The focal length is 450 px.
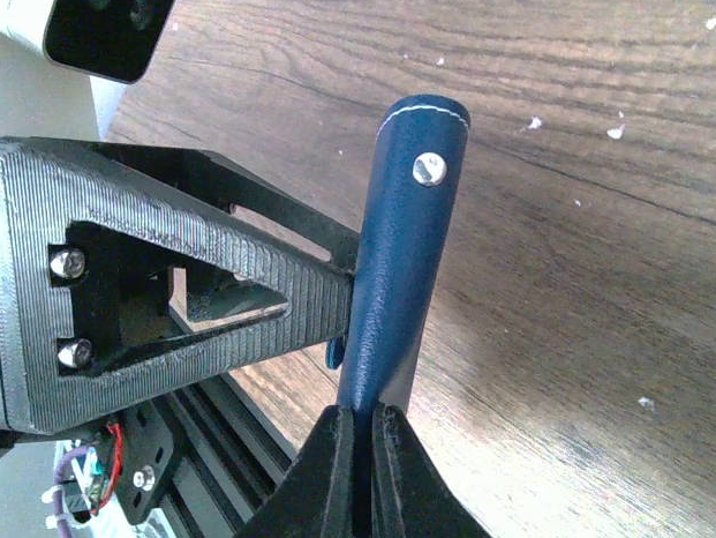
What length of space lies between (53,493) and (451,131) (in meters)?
0.436

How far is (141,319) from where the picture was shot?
15.1cm

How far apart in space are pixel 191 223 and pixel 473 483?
0.495 ft

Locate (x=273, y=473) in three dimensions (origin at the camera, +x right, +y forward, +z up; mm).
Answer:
(-47, 246, -113)

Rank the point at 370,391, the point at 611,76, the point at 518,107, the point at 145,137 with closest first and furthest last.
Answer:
the point at 370,391 < the point at 611,76 < the point at 518,107 < the point at 145,137

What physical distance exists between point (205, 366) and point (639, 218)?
0.519ft

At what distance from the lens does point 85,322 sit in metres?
0.106

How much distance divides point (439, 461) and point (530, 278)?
0.086 metres

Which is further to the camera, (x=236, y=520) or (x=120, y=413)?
(x=120, y=413)

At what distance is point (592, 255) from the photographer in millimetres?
173

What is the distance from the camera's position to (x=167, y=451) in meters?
0.283

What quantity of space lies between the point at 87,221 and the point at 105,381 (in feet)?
0.125

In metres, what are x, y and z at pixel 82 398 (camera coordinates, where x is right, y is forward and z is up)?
(-0.065, 0.105, -0.031)

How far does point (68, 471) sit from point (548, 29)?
457mm

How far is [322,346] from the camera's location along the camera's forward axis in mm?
242

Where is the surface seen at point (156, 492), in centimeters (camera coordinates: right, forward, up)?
(-12.9, 28.3, -14.3)

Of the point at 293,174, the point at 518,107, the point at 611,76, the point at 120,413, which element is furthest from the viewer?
the point at 120,413

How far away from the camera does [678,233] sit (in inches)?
6.21

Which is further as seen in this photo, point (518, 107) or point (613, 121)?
point (518, 107)

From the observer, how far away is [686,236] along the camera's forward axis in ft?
0.512

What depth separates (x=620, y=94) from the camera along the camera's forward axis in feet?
0.589

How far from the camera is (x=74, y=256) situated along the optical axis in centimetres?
10.1

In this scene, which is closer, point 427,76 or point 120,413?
point 427,76
